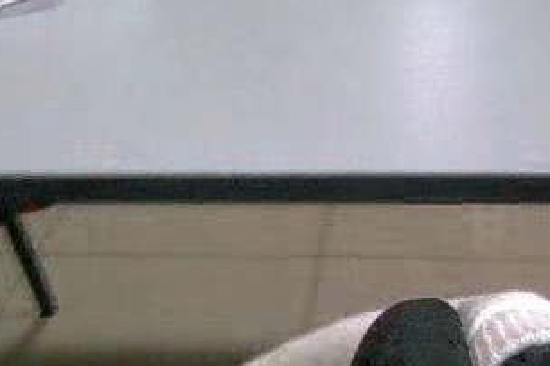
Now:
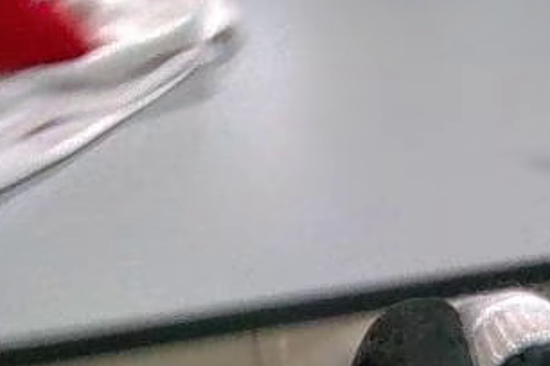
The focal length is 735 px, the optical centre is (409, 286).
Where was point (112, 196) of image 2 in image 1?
out of view
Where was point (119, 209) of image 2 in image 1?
out of view
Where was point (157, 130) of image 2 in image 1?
out of view
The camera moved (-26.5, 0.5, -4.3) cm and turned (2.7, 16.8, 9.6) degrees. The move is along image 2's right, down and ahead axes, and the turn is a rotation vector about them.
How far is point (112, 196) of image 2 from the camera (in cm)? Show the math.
Same point in image 1: out of view, so can't triangulate
Estimated depth ≈ 34.8 cm
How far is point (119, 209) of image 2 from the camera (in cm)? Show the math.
Same point in image 1: out of view, so can't triangulate
Estimated depth ≈ 34.2 cm
